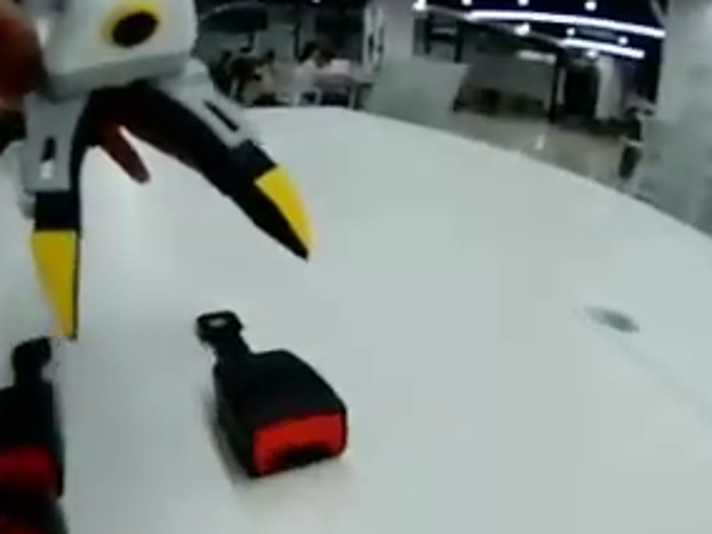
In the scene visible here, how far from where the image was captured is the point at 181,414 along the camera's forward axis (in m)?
0.253

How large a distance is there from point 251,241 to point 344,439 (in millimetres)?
306

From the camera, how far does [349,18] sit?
603.2 cm

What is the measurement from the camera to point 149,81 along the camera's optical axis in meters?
0.248

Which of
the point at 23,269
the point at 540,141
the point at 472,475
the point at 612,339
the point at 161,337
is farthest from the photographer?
the point at 540,141

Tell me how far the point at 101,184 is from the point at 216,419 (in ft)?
2.005

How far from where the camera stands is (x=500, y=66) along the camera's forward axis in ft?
18.973

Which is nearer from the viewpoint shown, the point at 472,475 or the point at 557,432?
the point at 472,475

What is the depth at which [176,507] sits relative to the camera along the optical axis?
194 millimetres

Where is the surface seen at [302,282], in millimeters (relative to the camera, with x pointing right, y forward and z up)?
(-42, 419, -12)

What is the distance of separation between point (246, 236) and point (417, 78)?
4.348 ft

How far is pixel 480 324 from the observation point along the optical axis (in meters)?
0.376

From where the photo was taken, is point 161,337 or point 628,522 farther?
point 161,337

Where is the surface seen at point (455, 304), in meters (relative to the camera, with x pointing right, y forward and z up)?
(0.076, 0.403, -0.027)

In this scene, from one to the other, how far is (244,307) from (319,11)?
6498mm

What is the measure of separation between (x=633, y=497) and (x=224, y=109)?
28.4 cm

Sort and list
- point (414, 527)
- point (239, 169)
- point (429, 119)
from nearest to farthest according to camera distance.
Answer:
point (414, 527) < point (239, 169) < point (429, 119)

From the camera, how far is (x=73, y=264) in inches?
8.24

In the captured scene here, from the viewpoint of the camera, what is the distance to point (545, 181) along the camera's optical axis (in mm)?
959

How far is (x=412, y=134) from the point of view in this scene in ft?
4.339

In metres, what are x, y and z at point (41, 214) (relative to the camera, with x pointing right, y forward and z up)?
(-0.139, 0.210, 0.031)

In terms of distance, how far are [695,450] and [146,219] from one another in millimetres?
560
